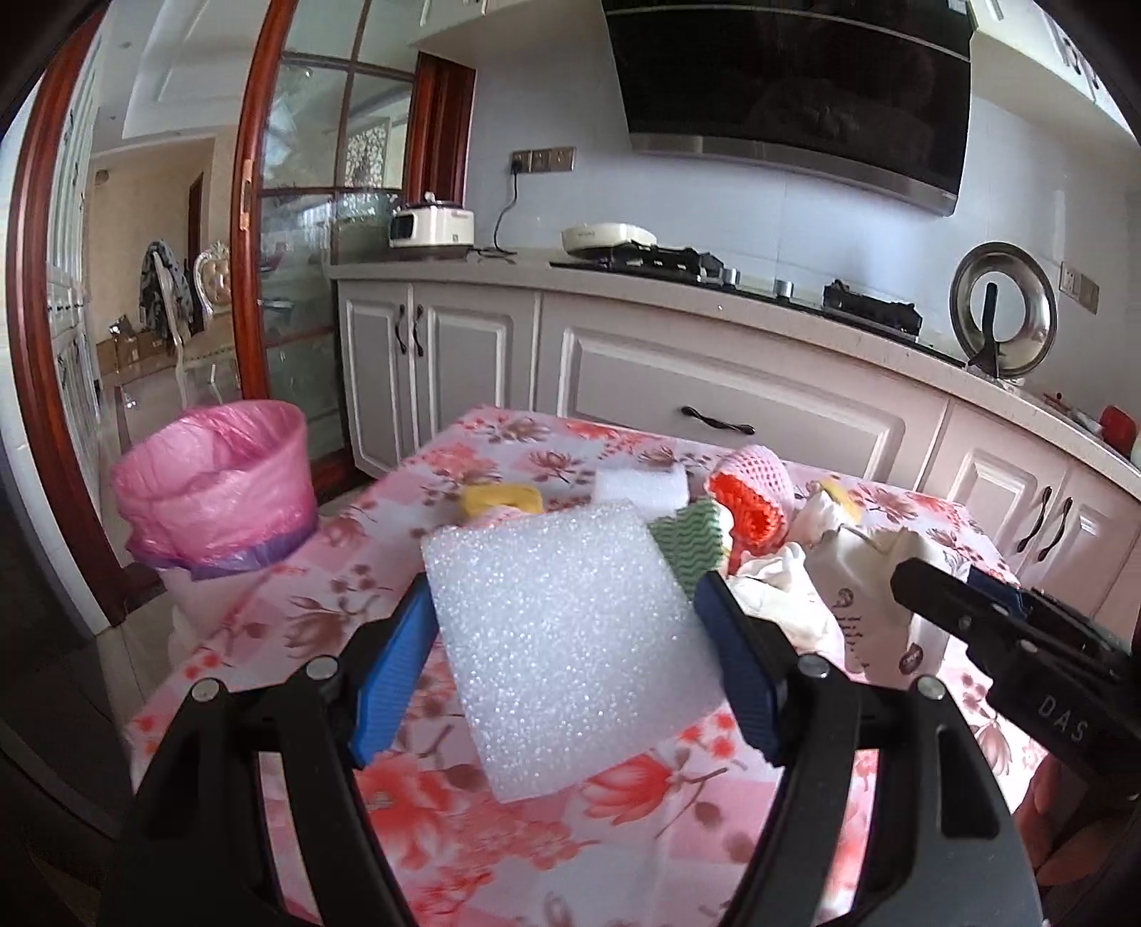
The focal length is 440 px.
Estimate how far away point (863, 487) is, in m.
0.51
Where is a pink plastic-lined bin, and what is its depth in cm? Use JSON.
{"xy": [215, 500], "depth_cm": 26.5}
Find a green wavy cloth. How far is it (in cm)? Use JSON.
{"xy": [687, 535], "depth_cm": 29.0}
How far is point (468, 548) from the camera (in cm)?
10.6
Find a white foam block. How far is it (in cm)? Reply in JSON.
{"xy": [580, 654], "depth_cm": 9.2}
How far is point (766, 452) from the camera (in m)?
0.42
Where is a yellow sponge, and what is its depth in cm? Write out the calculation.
Location: (520, 490)
Edges: (461, 504), (541, 495)
Size in the image = sqrt((541 - 461)^2 + (504 - 495)^2) = 81 px
True size: about 7.0 cm
Depth = focal length * true size / size in the image = 440 * 7.0 / 81 = 38.0 cm
